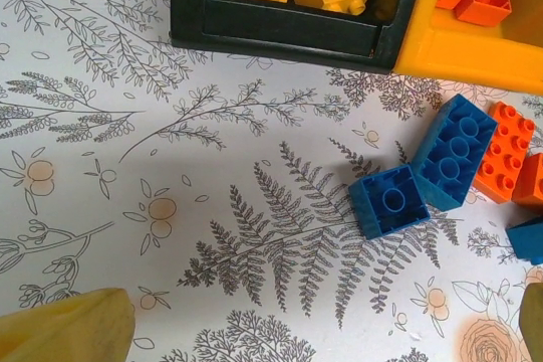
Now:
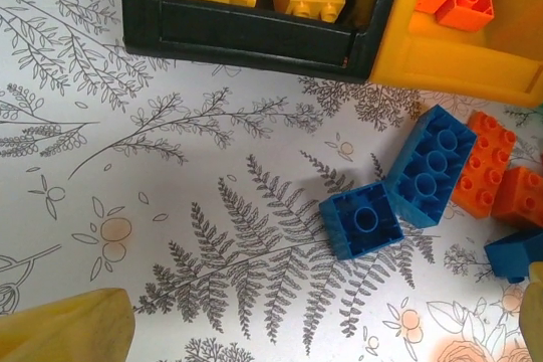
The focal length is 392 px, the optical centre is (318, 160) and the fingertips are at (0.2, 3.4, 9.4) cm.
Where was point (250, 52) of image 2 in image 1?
[284, 44]
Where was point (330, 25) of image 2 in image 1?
[358, 18]
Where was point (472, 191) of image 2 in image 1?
[493, 176]
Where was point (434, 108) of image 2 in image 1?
[455, 97]
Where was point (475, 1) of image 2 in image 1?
out of view
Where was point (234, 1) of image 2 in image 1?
out of view
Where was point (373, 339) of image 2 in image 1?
[402, 315]
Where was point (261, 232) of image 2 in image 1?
[295, 213]
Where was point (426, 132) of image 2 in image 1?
[448, 119]
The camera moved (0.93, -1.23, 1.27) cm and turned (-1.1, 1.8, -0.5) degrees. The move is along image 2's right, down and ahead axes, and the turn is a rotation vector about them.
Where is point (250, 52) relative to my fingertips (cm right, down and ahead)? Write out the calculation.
Same point in image 1: (284, 44)
Lens distortion: small
Without the rotation = (284, 44) rotated by (1.1, -1.8, 0.5) degrees = (272, 35)
Disparity in x = 272 - 250 = 22 px
Pixels from centre = 272 - 318 = -46 px
Depth = (focal length * move right - pixels from centre * move ahead) / disparity = (392 * 0.93 - (-46) * 1.27) / 22 = (364.56 - (-58.42)) / 22 = 422.98 / 22 = 19.2 cm
Right of the camera = (x - centre x) * depth / focal length = (250 - 318) * 19.2 / 392 = -3.3 cm
Down from the camera = (y - centre y) * depth / focal length = (52 - 160) * 19.2 / 392 = -5.3 cm
Offset = (right, down, depth) - fingertips = (-3.3, -5.3, 19.2) - (0.2, 3.4, 9.4) = (-3.5, -8.7, 9.8) cm
Would closing now pinch that exact spot? no
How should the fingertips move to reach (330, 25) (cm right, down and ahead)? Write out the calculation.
Same point in image 1: (358, 18)
Lens distortion: small
Without the rotation = (358, 18) rotated by (1.1, -1.8, 0.5) degrees = (347, 10)
Disparity in x = 347 - 330 = 17 px
Pixels from centre = 347 - 318 = 29 px
Depth = (focal length * move right - pixels from centre * move ahead) / disparity = (392 * 0.93 - 29 * 1.27) / 17 = (364.56 - 36.83) / 17 = 327.73 / 17 = 19.3 cm
Right of the camera = (x - centre x) * depth / focal length = (330 - 318) * 19.3 / 392 = 0.6 cm
Down from the camera = (y - centre y) * depth / focal length = (25 - 160) * 19.3 / 392 = -6.6 cm
Offset = (right, down, depth) - fingertips = (0.6, -6.6, 19.3) - (0.2, 3.4, 9.4) = (0.4, -10.0, 9.9) cm
Would closing now pinch that exact spot? no
